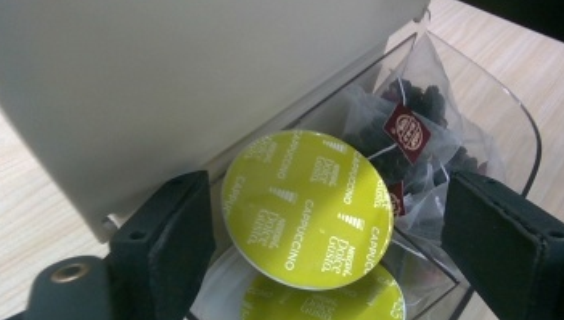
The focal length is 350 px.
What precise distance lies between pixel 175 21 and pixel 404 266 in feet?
0.365

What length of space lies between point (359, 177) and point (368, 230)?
1.5 cm

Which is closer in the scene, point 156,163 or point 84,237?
point 156,163

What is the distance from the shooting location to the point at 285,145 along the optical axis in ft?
0.328

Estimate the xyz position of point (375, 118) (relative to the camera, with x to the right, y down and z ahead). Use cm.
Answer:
(3.9, -1.7, 14.5)

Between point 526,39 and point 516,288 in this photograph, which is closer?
point 516,288

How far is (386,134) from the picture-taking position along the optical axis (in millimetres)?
140

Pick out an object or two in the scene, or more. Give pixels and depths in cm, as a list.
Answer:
- tilted green-foil cappuccino capsule (307,208): 8.7 cm

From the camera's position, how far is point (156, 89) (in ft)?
0.267

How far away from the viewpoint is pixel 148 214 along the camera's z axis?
75 millimetres

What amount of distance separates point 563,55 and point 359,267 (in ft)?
1.437

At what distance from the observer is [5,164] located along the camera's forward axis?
263 millimetres

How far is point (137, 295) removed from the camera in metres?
0.065

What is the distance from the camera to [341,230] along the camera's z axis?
0.273 ft

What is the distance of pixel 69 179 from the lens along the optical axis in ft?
0.246

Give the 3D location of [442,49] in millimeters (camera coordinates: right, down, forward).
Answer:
(76, -53, 164)

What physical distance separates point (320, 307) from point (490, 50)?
0.382 metres

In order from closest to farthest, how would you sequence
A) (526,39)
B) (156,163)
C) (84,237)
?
(156,163) → (84,237) → (526,39)
